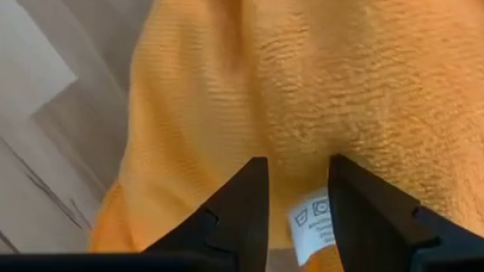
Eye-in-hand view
To face the orange towel seen at (289, 130) head-on, the hand should translate 0 centimeters to the left and 1 centimeter up.
The Euclidean distance from the gripper fingertips to the white care label seen at (304, 228) is 2 centimeters.
